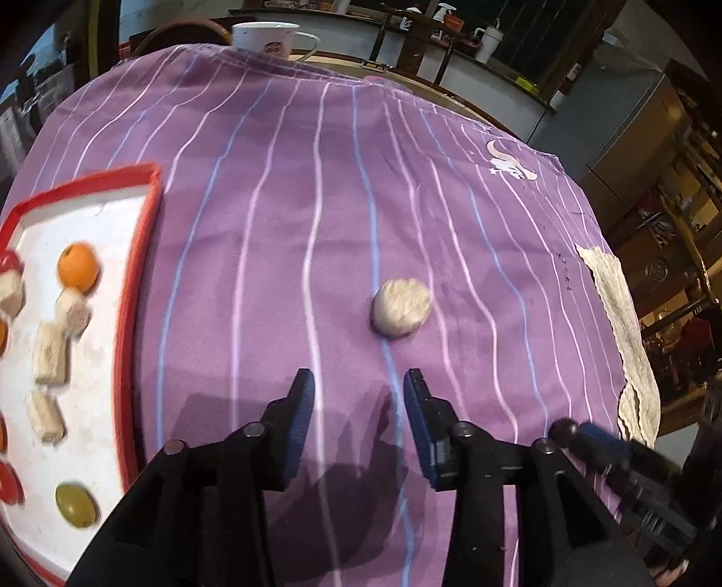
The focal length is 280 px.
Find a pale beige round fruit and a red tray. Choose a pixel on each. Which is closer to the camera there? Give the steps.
Pale beige round fruit: pixel (400, 306), depth ≈ 15.0 cm
Red tray: pixel (136, 289), depth ≈ 11.9 cm
Comparison: 11.9 < 15.0
Answer: red tray
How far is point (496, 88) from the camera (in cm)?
108.1
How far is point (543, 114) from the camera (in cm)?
115.0
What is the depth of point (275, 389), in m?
0.135
